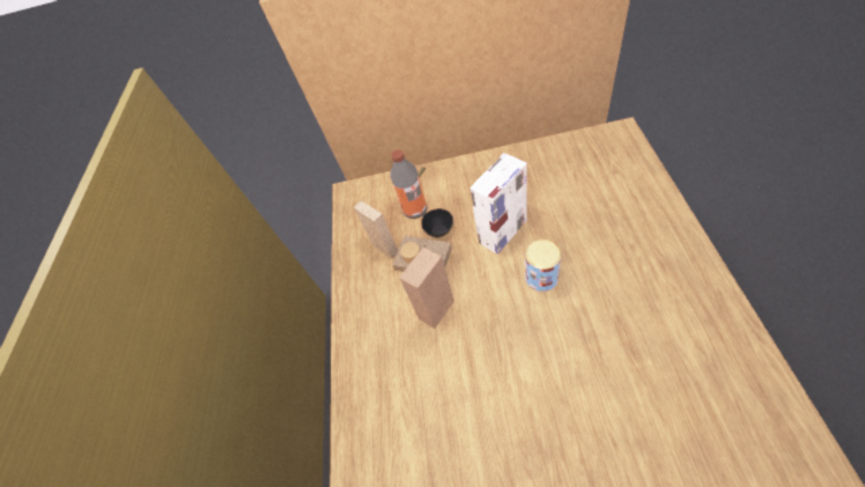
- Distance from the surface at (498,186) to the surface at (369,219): 0.303 m
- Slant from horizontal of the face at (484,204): 90 deg
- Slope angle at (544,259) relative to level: 2 deg
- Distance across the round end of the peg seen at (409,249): 0.046 m
